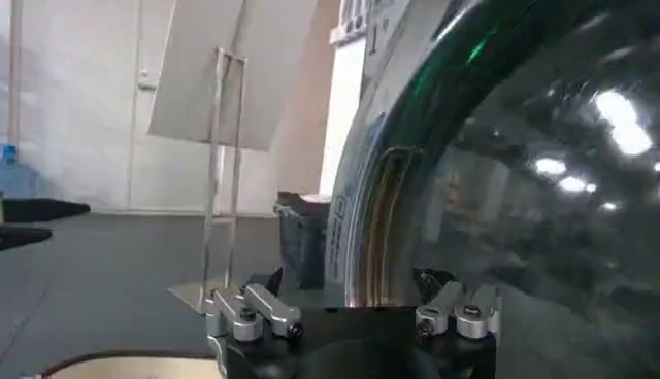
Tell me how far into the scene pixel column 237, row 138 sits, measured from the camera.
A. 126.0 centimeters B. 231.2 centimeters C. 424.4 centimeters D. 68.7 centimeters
A.
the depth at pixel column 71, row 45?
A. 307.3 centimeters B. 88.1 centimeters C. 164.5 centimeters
C.
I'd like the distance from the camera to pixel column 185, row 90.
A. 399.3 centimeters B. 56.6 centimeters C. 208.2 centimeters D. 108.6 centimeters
D.
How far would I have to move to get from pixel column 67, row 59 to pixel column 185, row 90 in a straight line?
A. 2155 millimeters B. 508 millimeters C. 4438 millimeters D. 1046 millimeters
D.
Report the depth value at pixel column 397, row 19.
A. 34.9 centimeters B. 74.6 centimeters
A.
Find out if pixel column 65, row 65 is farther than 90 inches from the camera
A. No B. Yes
A.
